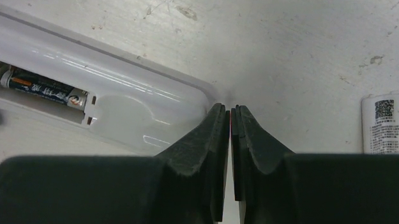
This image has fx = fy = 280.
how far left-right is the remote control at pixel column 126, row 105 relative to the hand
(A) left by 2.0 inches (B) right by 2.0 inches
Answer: (A) left by 2.0 inches
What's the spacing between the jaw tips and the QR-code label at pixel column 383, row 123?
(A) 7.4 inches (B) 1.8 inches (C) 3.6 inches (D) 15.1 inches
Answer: (C) 3.6 inches
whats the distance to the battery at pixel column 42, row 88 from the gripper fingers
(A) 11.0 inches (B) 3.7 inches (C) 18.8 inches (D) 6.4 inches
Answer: (B) 3.7 inches
